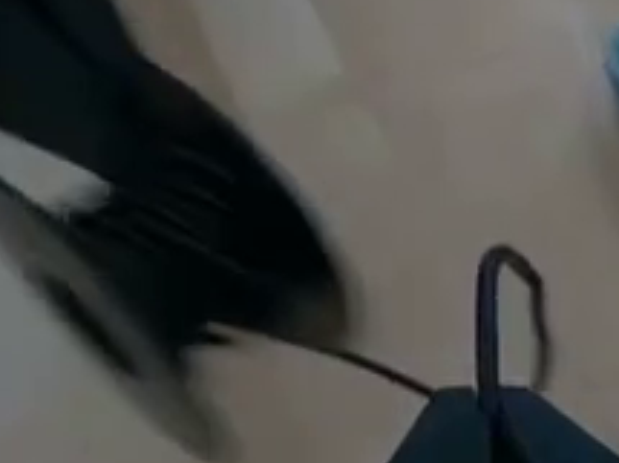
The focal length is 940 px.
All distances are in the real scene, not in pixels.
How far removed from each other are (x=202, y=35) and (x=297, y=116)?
0.07 metres

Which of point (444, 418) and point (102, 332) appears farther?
point (102, 332)

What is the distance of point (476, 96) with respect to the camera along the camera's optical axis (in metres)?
0.33

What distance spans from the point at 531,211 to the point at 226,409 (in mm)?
116

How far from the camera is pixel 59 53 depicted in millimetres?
179

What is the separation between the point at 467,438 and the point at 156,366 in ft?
0.29

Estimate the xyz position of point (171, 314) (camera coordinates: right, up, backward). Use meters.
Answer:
(-0.023, -0.014, -0.162)

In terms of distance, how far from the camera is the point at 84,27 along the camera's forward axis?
183mm

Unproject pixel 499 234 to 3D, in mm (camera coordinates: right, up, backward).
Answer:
(62, -1, -299)

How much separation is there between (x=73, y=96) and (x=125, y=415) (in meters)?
0.14

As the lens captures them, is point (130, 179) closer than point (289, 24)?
Yes

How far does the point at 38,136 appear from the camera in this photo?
0.19 m

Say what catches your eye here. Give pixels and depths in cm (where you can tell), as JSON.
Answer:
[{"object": "thin wire", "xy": [488, 326]}, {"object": "spool", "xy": [148, 294], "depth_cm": 16.3}]

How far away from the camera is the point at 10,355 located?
317 millimetres

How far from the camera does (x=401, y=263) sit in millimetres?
301

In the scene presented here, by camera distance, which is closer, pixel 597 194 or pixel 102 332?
pixel 102 332

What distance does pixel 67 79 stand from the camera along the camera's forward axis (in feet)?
0.58

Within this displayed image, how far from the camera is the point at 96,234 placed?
17.0 centimetres
